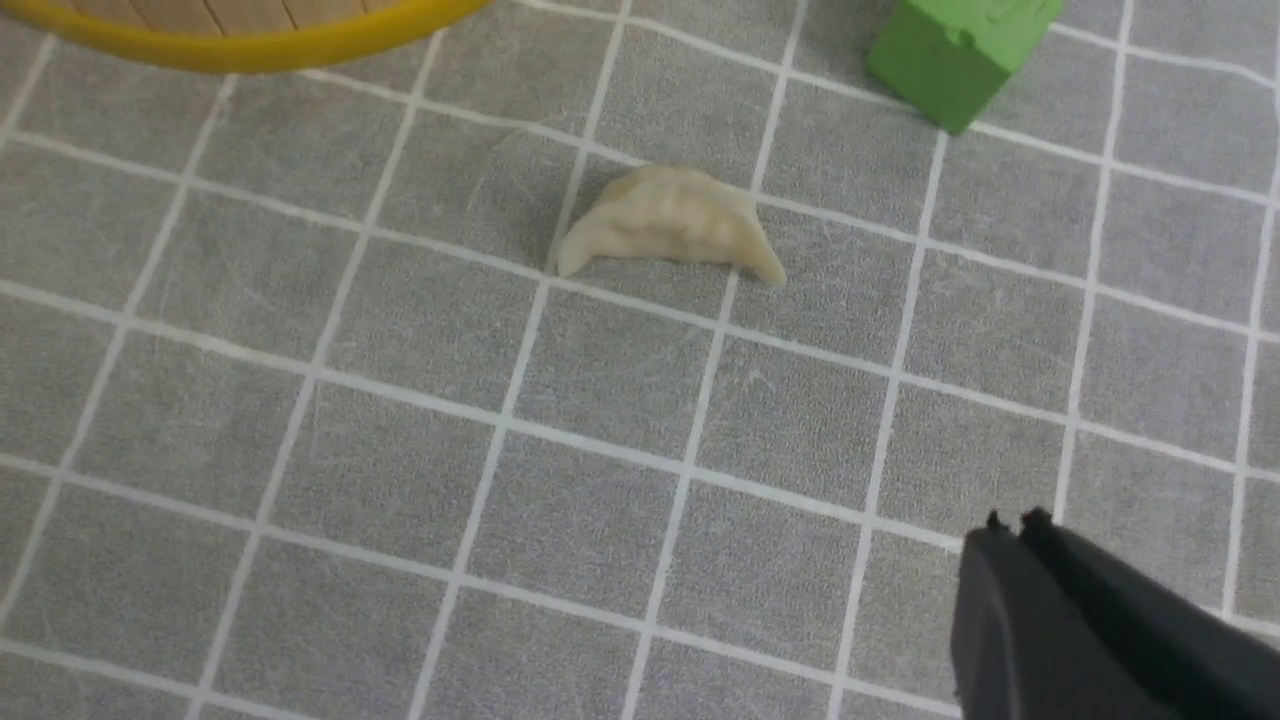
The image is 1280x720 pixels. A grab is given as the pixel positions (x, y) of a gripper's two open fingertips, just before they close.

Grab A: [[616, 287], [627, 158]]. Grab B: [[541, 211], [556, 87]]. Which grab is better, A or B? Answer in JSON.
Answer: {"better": "A", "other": "misses"}

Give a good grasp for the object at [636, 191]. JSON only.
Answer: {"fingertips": [[671, 294], [677, 153]]}

